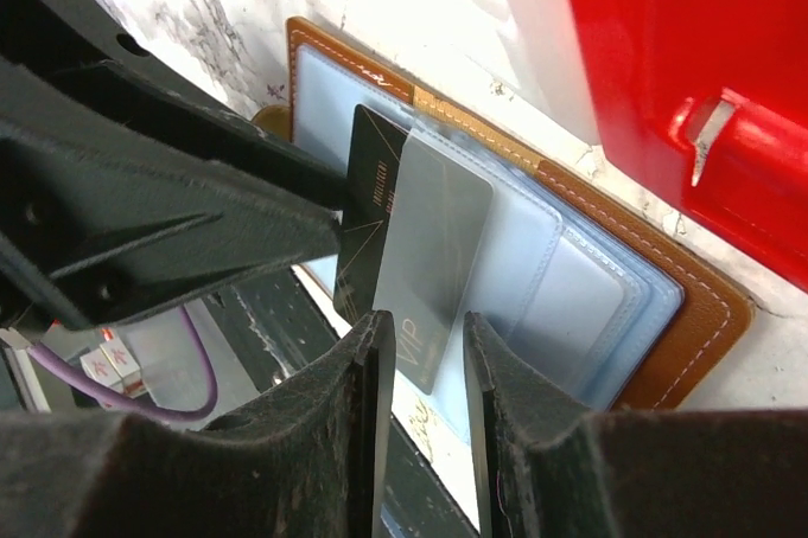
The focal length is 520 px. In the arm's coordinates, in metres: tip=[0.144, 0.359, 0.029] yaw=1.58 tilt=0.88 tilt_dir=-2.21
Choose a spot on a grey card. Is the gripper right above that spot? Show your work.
Grey card: pixel (441, 193)
Spot straight below the gripper: (452, 310)
Error right in the picture: about -0.003 m
Error up in the picture: about 0.036 m
Picture right, in the arm's axes = (cos(yaw), sin(yaw)) = (cos(1.58), sin(1.58)) = (-0.009, 1.000)
Picture up, in the arm's axes = (-sin(yaw), cos(yaw)) = (-1.000, -0.009)
Move = error right * picture right + error up * picture up = -0.003 * (-0.009, 1.000) + 0.036 * (-1.000, -0.009) = (-0.036, -0.003) m
Goal = tip + move = (0.144, 0.359) + (-0.036, -0.003) = (0.108, 0.356) m
Length of the move = sqrt((-0.036)^2 + (-0.003)^2) = 0.036 m
Lined up (within 0.02 m)? 0.036 >= 0.02, so no
